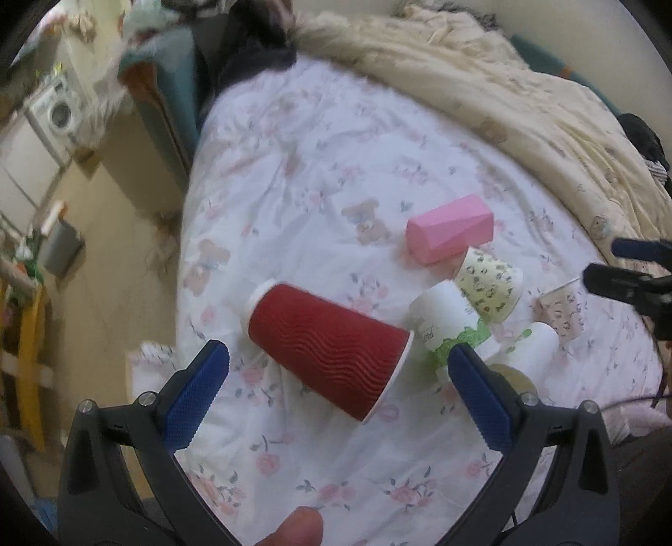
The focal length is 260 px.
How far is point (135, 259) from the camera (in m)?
0.78
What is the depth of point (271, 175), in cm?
32.4
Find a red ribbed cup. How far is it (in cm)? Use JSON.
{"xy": [344, 353], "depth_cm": 17.0}
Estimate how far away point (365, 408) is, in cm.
15.8
